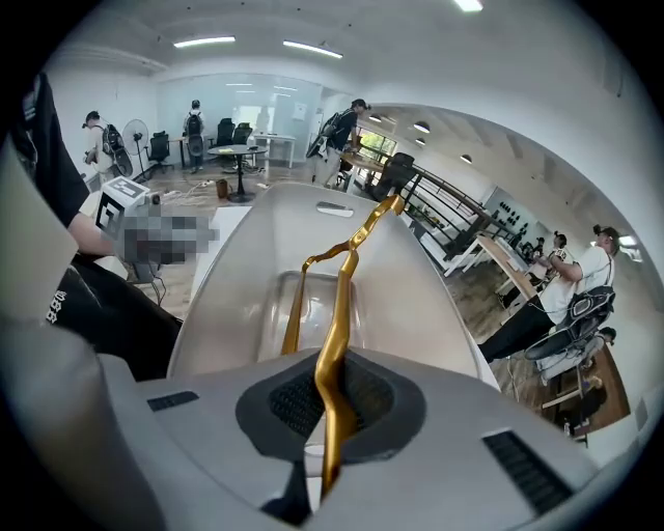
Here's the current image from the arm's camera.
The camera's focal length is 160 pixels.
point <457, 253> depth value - 212.3 centimeters
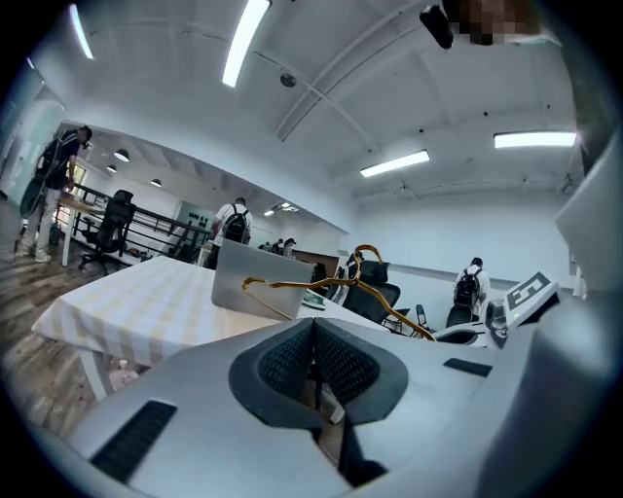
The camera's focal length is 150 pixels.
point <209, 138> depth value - 237.2 centimeters
